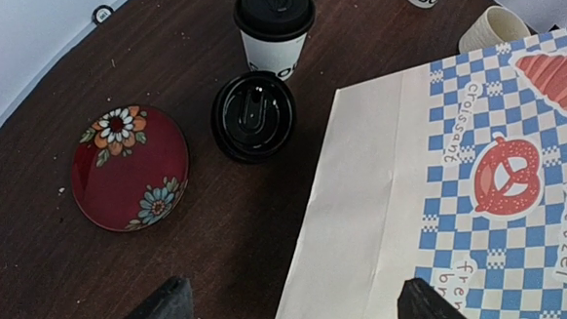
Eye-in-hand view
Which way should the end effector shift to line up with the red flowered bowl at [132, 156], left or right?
left
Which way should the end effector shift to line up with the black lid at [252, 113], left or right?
left
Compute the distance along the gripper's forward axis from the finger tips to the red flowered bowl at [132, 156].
roughly 25.3 centimeters
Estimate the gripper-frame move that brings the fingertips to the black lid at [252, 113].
left 4.5 centimeters, down 3.8 centimeters, forward 24.8 centimeters
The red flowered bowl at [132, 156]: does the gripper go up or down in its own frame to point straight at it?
down
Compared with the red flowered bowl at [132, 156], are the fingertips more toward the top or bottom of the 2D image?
bottom
